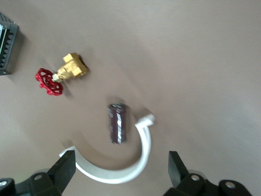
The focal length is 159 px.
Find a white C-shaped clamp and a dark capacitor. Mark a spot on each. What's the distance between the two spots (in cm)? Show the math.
White C-shaped clamp: pixel (140, 166), depth ~ 26.4 cm
Dark capacitor: pixel (116, 123), depth ~ 25.4 cm
Offset across the image ~ 8.3 cm
Depth offset = 26.4 - 25.4 = 1.0 cm
Straight-line distance = sqrt(offset across the image**2 + depth offset**2) = sqrt(8.3**2 + 1.0**2) = 8.4 cm
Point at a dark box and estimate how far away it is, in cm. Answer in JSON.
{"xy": [6, 49], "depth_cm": 27.4}
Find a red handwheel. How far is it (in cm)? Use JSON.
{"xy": [53, 86], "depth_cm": 26.1}
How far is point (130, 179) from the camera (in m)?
0.307
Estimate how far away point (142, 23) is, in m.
0.227
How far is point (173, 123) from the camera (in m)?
0.255
